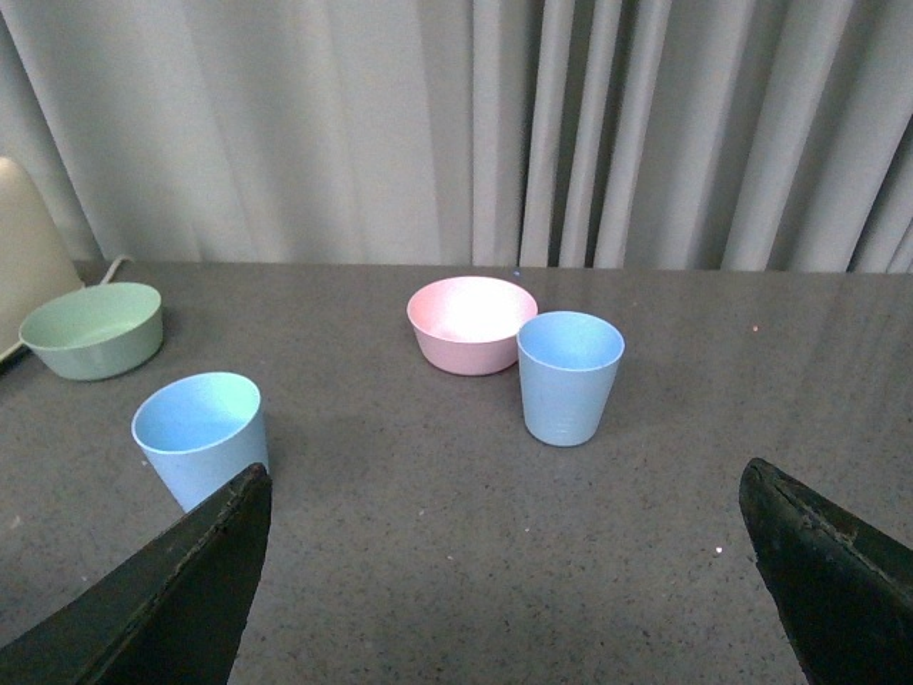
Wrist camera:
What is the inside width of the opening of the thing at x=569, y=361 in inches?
2.9 in
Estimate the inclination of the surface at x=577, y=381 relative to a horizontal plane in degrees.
83 deg
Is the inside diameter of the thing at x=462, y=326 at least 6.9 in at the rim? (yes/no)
no
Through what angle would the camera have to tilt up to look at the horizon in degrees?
33 deg
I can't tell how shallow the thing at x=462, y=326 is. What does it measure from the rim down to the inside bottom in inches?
1.6 in
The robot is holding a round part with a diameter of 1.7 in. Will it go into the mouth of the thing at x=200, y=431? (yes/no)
yes
